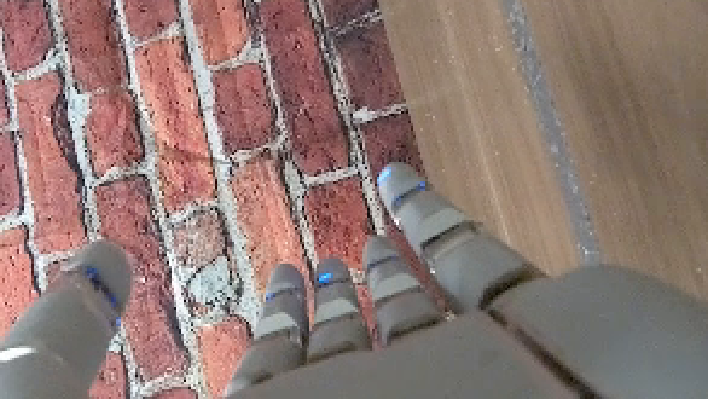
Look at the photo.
Operator: Please compare point (465, 122) and point (631, 143) and say which is nearer to the camera.
Robot: point (631, 143)
Operator: Which sits further from the lens, point (460, 49) or point (706, 288)?
Robot: point (460, 49)
Operator: What is the depth value of point (513, 131)?
Robot: approximately 0.31 meters
